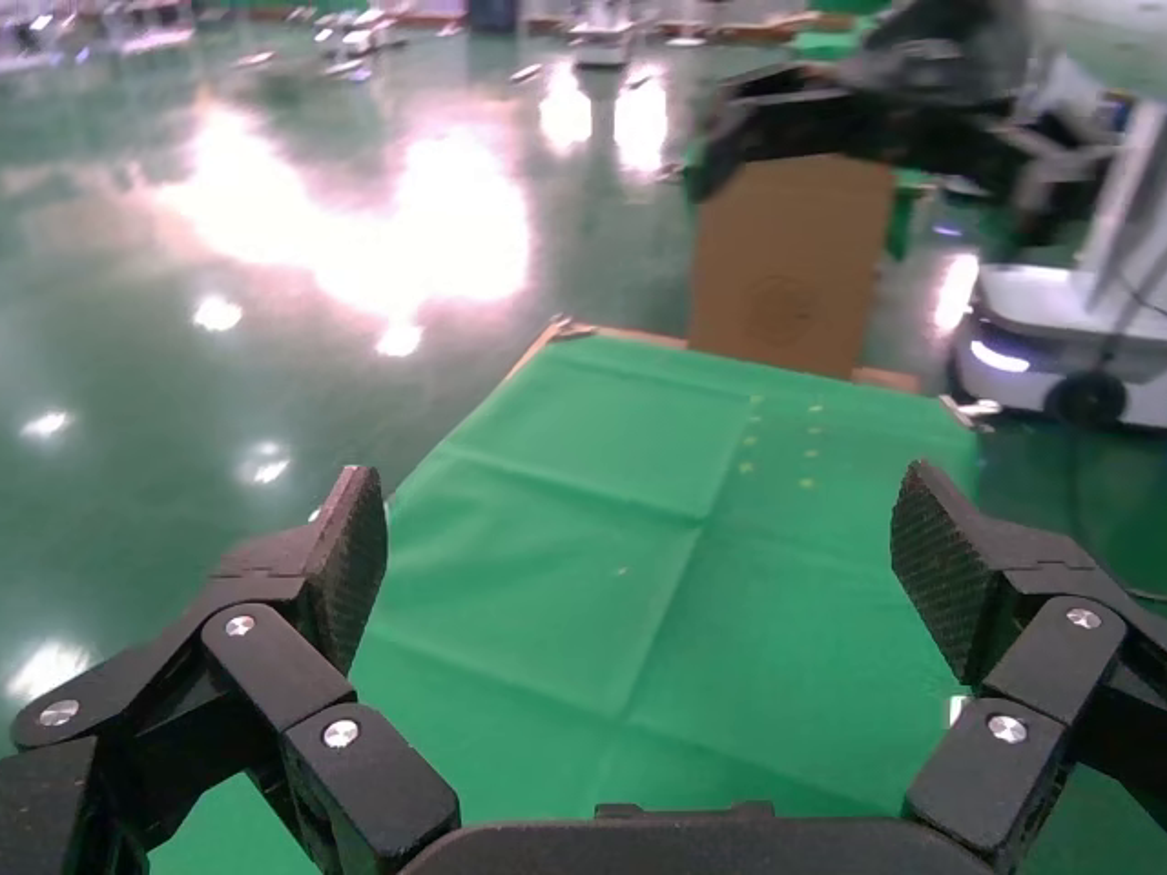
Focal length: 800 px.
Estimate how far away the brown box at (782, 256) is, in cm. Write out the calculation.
Physical size ≈ 41.0 cm
Endpoints: (695, 238), (875, 275)
Size in the image = √((875 - 695)² + (275 - 238)²) = 184 px
Distance = focal length · physical size / size in the image = 800 · 41.0 / 184 = 178.3 cm
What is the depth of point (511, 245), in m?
3.528
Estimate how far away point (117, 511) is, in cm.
202.5
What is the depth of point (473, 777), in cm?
59.8
